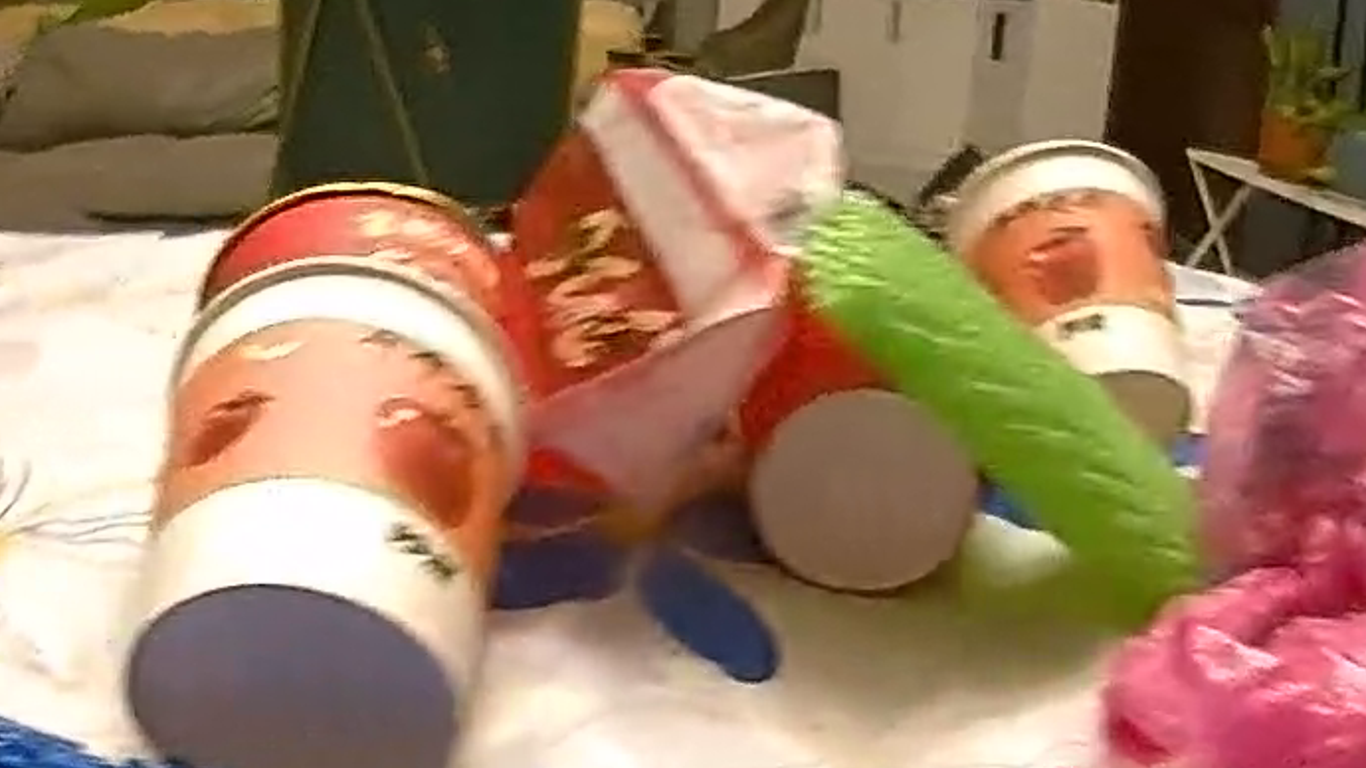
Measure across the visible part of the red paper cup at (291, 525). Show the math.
Physical size ≈ 5.3 cm
Opposite edges: (159, 498), (492, 567)
Size in the image = √((492 - 159)² + (567 - 498)²) = 340 px
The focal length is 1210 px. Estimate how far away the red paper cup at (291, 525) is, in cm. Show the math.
Distance = focal length × physical size / size in the image = 1210 × 5.3 / 340 = 18.9 cm
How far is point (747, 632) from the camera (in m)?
0.248
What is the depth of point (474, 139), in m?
0.612
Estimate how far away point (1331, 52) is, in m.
2.589
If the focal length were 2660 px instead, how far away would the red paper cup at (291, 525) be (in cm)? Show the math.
Distance = focal length × physical size / size in the image = 2660 × 5.3 / 340 = 41.5 cm
